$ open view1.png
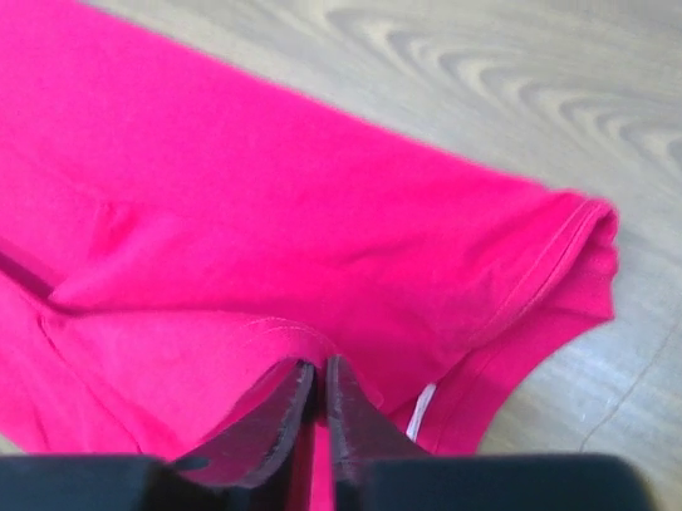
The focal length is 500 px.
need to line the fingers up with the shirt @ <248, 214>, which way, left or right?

left

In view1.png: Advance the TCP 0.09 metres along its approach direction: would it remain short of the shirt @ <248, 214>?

Yes.

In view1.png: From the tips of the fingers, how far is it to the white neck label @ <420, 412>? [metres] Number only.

0.091

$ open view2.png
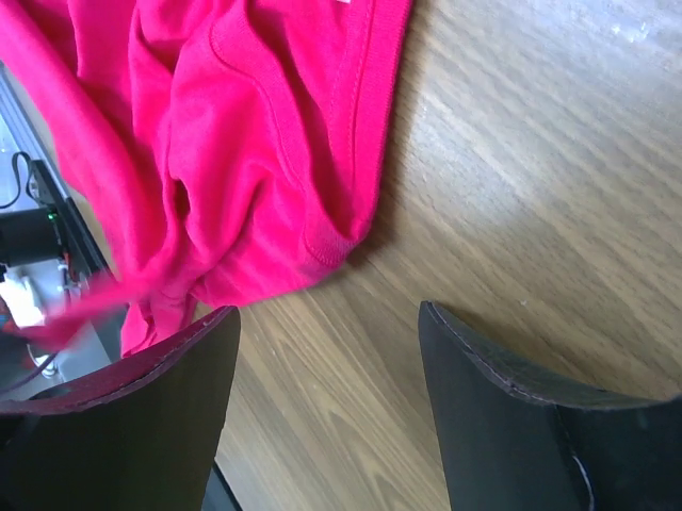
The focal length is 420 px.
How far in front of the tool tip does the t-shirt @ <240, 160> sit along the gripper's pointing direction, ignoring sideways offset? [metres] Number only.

0.072

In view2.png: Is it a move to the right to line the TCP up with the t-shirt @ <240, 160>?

No.

